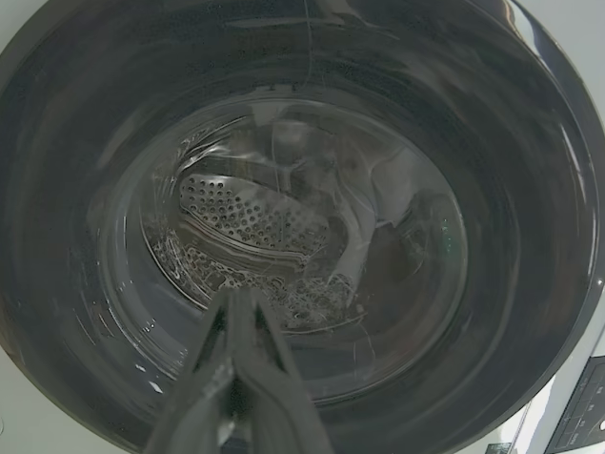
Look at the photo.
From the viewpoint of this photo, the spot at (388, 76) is 0.29 m away.
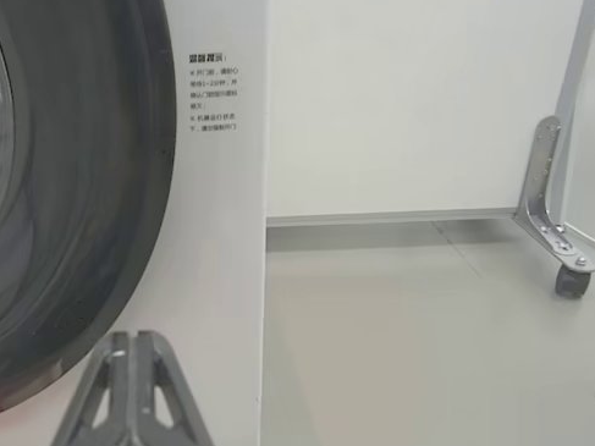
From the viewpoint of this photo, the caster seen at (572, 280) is 1.04 m away.
